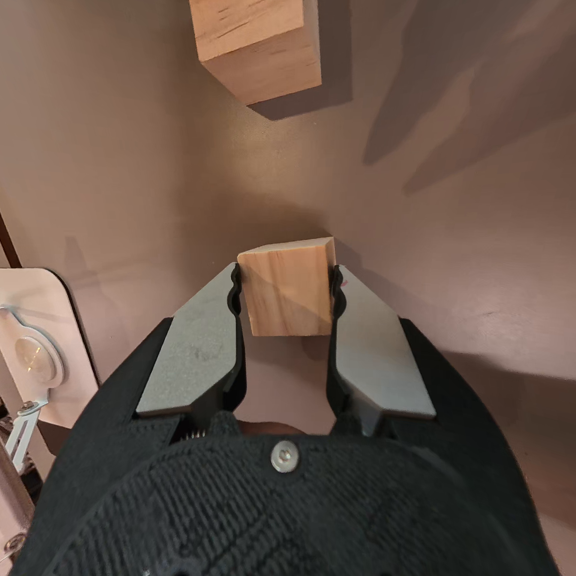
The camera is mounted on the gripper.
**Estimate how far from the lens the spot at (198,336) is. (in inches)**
I'd estimate 3.3 inches.

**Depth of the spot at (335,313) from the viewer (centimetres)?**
I'd estimate 11.5 centimetres.

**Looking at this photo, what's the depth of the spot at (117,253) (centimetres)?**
Somewhere near 22.8 centimetres.

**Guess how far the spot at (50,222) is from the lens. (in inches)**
I'd say 9.5 inches.

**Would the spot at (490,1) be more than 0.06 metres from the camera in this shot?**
yes

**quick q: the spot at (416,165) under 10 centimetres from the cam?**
no

